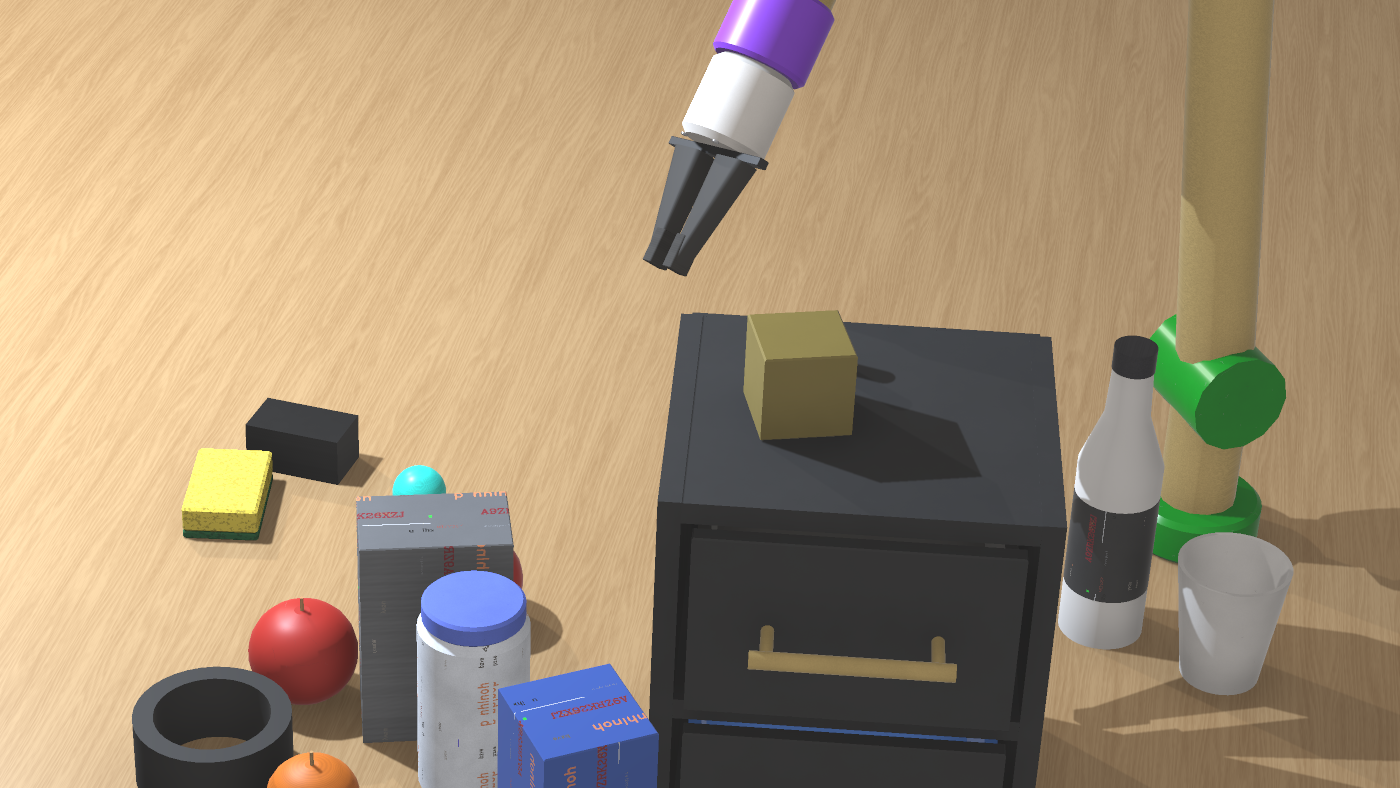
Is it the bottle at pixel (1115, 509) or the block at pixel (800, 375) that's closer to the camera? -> The block sits closer.
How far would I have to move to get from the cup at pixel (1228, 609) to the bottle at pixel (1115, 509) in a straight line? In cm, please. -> They're about 10 cm apart.
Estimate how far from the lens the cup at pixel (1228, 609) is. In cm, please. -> It's roughly 208 cm from the lens.
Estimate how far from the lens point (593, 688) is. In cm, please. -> Point (593, 688) sits about 179 cm away.
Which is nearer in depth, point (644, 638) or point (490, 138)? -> Going with point (644, 638).
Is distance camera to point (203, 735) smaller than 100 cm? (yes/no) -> No.
